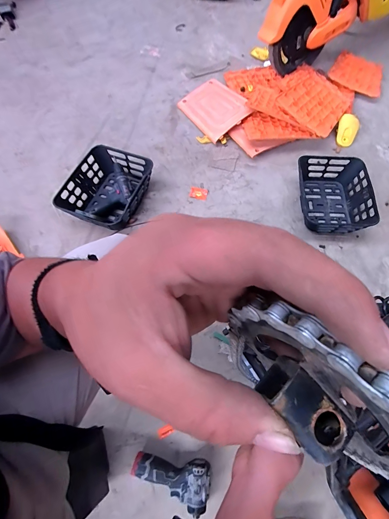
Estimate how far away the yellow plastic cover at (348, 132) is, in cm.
120.3
